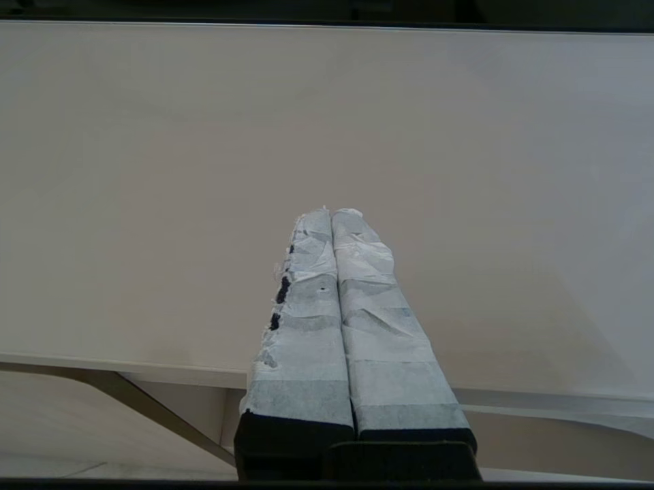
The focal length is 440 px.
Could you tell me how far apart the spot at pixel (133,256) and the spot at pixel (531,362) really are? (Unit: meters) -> roughly 0.222 m
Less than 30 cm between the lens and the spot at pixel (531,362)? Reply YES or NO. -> YES
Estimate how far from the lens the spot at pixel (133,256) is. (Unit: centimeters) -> Roughly 24.8 cm.
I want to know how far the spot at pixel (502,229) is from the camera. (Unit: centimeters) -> About 26.7 cm.
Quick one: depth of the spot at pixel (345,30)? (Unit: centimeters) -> It's roughly 35.6 cm from the lens.
